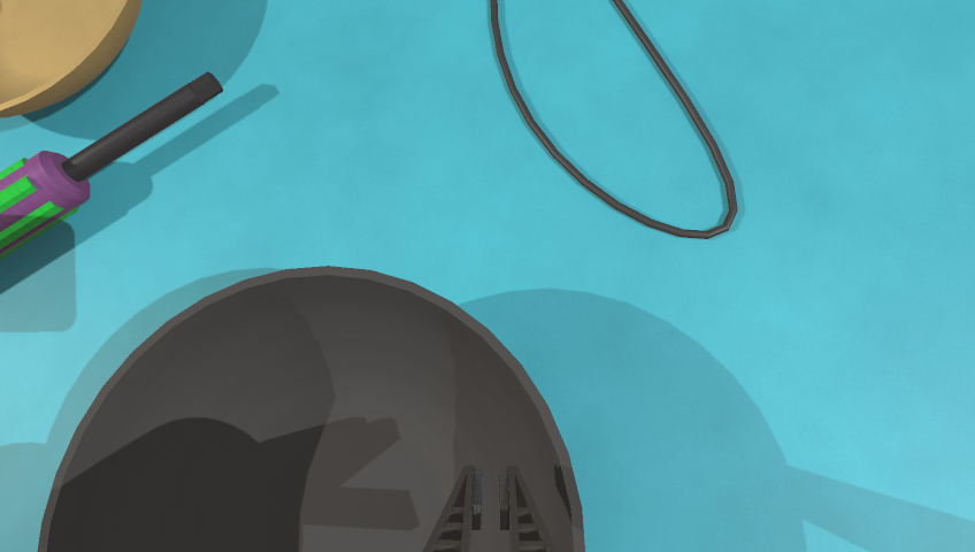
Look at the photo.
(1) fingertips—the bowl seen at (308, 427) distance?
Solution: roughly 9.2cm
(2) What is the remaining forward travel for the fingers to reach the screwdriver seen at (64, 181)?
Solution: roughly 10.7cm
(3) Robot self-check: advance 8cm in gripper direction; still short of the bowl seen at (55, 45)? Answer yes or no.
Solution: yes
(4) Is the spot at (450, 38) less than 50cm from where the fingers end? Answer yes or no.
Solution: yes
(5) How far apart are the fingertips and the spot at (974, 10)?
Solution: roughly 25.7cm
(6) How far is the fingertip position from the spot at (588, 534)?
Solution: roughly 6.7cm
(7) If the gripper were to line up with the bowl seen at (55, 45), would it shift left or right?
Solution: left
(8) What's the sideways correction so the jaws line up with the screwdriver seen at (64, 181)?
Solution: 17.5cm left
